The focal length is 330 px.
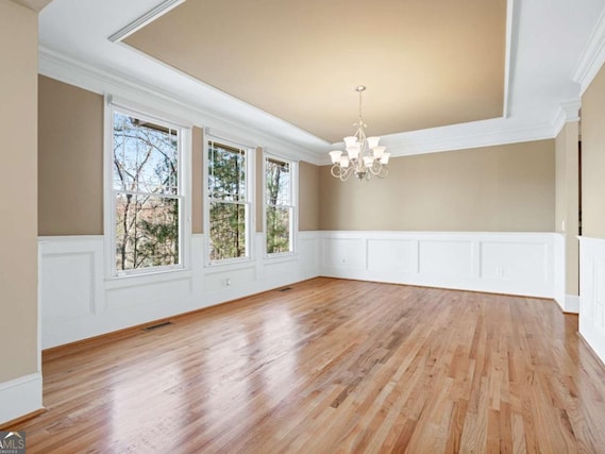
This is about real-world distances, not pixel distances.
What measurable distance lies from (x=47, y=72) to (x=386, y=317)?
4.31 meters

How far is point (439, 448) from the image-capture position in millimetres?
1651

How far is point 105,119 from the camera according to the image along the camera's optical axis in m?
3.34

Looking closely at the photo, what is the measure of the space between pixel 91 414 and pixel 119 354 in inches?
38.6

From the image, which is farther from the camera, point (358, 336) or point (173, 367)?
point (358, 336)

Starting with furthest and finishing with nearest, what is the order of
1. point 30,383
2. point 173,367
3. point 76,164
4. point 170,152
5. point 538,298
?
point 538,298
point 170,152
point 76,164
point 173,367
point 30,383

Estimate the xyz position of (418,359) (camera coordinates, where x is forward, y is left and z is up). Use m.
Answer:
(2.75, -0.97, -1.11)

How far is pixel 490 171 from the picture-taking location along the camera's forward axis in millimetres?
5532

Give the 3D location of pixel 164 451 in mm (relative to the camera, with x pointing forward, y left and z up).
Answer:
(1594, 678, -1099)

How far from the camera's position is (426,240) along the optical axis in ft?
19.8

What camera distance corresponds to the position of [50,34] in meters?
2.66

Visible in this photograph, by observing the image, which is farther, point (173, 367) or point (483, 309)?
point (483, 309)

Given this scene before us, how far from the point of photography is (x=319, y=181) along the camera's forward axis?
7245 mm

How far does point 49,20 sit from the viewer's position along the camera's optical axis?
248 centimetres

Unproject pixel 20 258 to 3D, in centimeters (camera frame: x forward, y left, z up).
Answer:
(190, 166, -19)

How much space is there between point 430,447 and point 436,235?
4.73 m

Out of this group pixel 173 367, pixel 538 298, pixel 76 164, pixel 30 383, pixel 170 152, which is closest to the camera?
pixel 30 383

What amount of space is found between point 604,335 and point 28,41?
15.1ft

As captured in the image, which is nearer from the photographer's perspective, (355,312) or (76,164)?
(76,164)

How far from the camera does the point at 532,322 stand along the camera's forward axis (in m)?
3.83

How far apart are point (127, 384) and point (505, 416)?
8.07 ft

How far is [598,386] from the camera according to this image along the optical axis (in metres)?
2.31

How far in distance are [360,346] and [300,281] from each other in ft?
11.7
